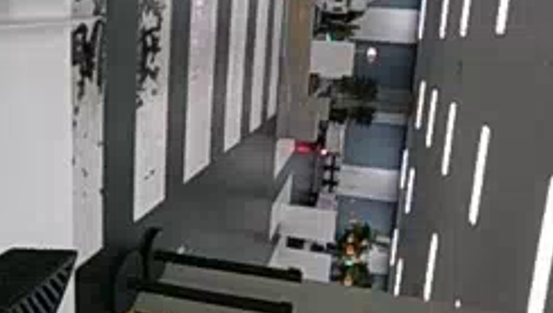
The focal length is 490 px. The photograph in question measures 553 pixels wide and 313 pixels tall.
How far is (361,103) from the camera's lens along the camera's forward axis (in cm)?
1463.2

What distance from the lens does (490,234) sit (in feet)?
18.61

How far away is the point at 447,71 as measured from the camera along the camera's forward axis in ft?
30.44

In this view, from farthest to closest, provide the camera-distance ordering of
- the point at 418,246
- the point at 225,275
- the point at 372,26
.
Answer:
the point at 372,26, the point at 418,246, the point at 225,275

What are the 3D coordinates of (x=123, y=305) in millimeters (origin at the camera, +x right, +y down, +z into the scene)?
(-789, 763, 2552)

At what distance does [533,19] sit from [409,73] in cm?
965.5

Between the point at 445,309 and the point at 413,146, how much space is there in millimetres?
10458

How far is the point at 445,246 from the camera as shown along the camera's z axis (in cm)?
791.7

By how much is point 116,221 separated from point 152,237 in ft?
1.60

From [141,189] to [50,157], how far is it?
2.12 m

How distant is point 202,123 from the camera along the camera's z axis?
358.5cm

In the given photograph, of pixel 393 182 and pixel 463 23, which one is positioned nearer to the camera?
pixel 463 23

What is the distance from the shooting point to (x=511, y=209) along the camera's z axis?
5.06 meters

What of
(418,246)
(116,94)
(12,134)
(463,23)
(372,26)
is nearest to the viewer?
(12,134)

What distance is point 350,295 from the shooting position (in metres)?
3.07

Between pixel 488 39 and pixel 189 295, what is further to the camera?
pixel 488 39

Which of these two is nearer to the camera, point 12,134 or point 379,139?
point 12,134

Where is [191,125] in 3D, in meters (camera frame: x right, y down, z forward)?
(-0.581, -0.212, 3.333)

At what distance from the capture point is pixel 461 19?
845.2 centimetres

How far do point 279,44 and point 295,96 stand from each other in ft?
4.08

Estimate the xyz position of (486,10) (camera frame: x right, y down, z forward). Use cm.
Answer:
(289.2, -202.7, 676.5)

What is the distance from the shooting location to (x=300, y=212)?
25.687 feet

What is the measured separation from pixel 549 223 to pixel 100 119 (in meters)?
3.56
